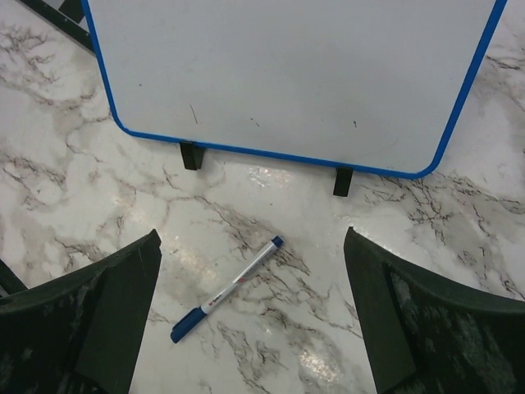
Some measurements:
Would a gripper nudging the whiteboard at <358, 84> straight to the image's vertical midline push it left or right?
left
Turning the camera which way, right or left, would fail to move the whiteboard at <358, 84> toward the centre of the frame?
left
